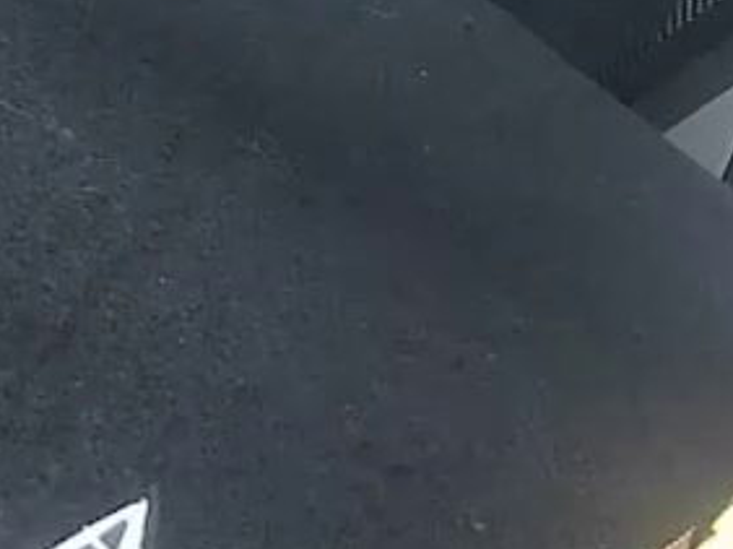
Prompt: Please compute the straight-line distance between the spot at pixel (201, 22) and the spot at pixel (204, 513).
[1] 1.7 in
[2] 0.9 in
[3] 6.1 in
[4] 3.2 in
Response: 3

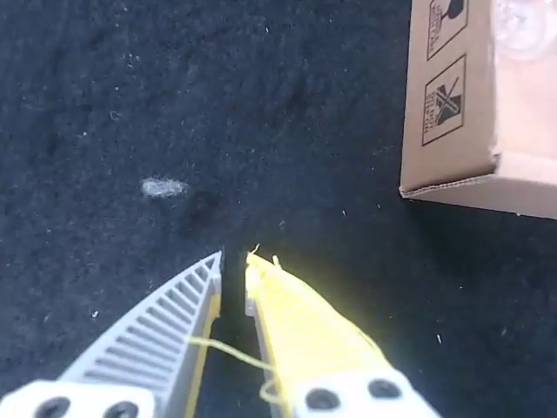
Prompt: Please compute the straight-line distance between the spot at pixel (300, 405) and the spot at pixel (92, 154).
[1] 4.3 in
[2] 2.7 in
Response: 1

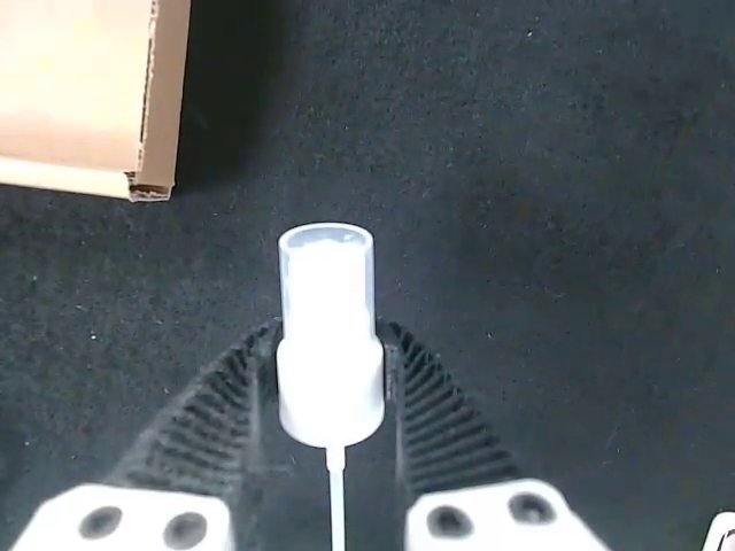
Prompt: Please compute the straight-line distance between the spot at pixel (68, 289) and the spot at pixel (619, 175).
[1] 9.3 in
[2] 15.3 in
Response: 1

